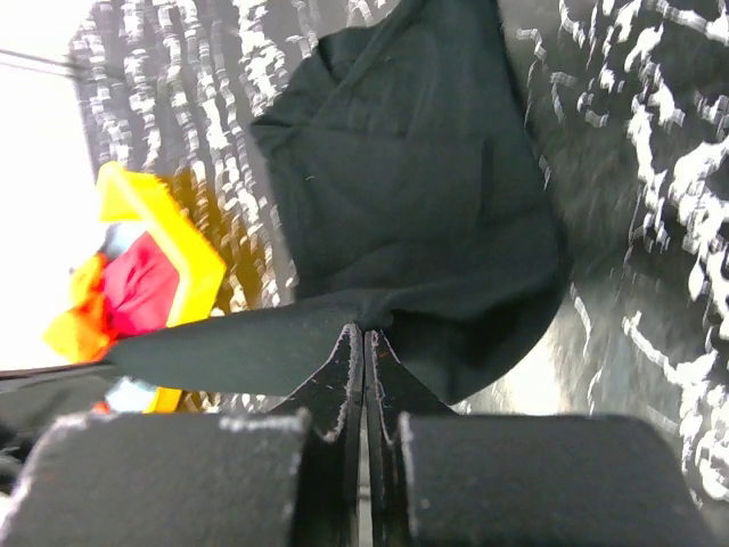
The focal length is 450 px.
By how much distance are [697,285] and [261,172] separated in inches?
16.14

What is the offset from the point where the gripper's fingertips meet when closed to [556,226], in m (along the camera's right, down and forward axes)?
(0.131, -0.055, 0.157)

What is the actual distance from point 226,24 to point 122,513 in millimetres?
580

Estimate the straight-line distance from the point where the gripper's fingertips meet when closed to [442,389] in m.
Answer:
0.117

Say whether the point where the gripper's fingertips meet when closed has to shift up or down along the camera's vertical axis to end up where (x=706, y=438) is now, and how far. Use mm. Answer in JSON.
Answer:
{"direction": "down", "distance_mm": 78}

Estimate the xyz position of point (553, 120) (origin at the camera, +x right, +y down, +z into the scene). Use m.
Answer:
(0.124, -0.107, 0.299)

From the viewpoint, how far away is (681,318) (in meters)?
0.268

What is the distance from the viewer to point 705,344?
26.2 centimetres

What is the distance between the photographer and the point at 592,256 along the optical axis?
295 millimetres

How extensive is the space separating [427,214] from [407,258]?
4.1cm

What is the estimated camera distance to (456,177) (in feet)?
1.128

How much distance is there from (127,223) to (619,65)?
25.31 inches

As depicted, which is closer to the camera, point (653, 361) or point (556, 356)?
point (653, 361)

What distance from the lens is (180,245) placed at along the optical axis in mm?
532

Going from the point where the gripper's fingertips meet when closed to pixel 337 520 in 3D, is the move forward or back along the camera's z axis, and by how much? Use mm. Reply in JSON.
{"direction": "back", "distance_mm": 87}

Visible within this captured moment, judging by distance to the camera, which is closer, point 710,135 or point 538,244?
point 710,135

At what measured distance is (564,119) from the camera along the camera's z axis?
294mm

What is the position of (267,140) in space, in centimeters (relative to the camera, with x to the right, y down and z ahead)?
(-10.9, -14.7, 47.4)

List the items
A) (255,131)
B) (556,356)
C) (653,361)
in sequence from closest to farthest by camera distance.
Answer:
(653,361) < (556,356) < (255,131)

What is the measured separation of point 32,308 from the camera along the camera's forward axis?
0.739 meters

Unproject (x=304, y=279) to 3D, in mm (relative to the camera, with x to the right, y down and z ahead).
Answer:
(-67, 1, 462)

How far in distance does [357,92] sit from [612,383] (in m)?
0.308

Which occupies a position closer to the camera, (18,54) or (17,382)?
(17,382)

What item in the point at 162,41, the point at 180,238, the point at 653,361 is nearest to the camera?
the point at 653,361

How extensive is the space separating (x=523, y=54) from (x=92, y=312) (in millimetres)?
597

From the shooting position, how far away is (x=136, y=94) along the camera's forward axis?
0.651 metres

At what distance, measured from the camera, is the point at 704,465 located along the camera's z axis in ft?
0.888
